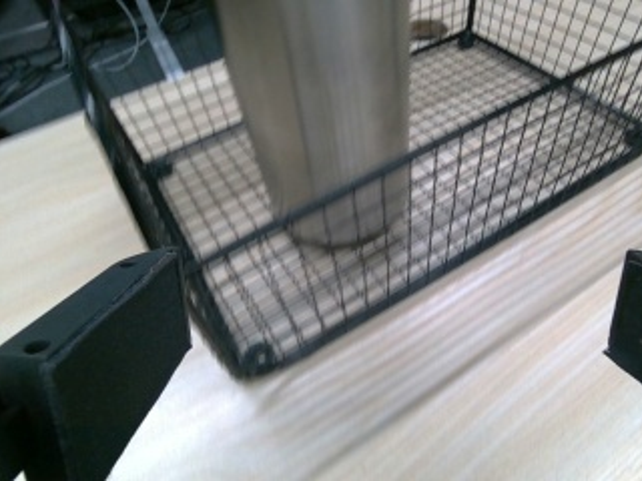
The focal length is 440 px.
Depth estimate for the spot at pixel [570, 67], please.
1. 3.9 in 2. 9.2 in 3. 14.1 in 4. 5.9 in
3
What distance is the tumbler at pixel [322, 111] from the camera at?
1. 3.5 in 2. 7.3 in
2
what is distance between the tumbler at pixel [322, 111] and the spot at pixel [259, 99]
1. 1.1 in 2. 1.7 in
1
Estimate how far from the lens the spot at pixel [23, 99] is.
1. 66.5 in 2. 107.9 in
1
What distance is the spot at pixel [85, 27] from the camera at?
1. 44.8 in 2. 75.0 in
2
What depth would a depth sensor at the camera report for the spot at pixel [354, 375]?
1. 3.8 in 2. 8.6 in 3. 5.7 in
2
